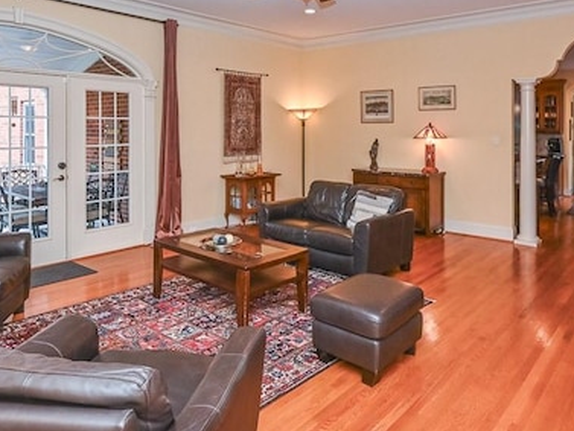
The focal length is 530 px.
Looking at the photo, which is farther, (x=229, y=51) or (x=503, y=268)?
(x=229, y=51)

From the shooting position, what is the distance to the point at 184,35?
664 centimetres

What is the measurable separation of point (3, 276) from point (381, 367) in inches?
97.8

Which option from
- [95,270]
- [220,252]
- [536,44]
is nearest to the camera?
[220,252]

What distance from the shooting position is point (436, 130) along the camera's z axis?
24.2 feet

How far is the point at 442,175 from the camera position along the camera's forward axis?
7300 mm

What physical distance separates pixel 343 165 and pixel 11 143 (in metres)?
4.88

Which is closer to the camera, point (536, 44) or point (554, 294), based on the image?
point (554, 294)

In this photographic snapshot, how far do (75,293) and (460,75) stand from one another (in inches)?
215

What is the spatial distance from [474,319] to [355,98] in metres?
4.82

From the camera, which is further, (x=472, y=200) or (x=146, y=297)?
(x=472, y=200)

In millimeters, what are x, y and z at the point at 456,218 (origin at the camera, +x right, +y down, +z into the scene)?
(2293, 39, 7413)

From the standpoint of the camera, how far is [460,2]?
6.16 meters

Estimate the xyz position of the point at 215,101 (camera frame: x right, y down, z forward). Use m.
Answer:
(-0.98, -1.55, 7.13)

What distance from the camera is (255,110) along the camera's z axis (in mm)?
7747

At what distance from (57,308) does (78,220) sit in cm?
185

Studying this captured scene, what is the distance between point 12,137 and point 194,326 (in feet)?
9.49

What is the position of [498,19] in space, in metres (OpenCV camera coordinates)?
(2.59, -2.42, 6.69)

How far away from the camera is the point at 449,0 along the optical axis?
6.09 metres

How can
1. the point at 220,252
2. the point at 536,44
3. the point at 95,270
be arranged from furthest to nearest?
1. the point at 536,44
2. the point at 95,270
3. the point at 220,252

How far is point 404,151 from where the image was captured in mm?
7744

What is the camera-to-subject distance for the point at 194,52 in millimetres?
6764

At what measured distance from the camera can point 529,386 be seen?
302 cm
